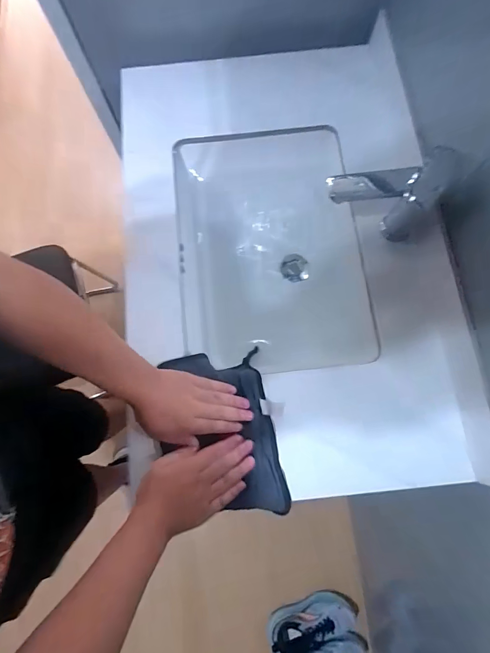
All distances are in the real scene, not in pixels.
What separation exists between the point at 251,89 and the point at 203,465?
0.756 m

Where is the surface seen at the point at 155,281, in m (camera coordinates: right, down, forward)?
(-0.142, -0.072, 0.529)

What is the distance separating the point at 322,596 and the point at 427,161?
1.274 metres

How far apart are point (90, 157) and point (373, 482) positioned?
1.754 m

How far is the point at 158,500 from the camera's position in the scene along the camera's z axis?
0.424 meters

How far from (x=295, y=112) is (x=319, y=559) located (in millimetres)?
1338

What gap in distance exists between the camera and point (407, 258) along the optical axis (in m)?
0.537

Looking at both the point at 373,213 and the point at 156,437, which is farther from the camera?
the point at 373,213

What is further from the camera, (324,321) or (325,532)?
(325,532)

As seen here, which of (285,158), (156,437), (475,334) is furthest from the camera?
(285,158)

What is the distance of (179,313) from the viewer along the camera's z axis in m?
0.534

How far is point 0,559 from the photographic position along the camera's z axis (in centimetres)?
29.5

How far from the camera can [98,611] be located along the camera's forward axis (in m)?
0.328

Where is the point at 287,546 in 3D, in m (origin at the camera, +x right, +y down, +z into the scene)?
(0.152, 0.781, 1.177)

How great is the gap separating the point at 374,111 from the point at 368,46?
0.111 meters

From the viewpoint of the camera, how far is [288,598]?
3.643 ft

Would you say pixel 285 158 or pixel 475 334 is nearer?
pixel 475 334

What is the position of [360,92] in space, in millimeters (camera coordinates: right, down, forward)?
(236, -478, 678)

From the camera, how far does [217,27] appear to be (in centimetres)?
71.7

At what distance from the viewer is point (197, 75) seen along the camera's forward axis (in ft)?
2.233

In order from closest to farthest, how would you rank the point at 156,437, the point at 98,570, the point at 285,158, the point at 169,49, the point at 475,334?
the point at 98,570
the point at 156,437
the point at 475,334
the point at 285,158
the point at 169,49

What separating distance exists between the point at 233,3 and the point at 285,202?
413 mm

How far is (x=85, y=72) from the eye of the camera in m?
0.726
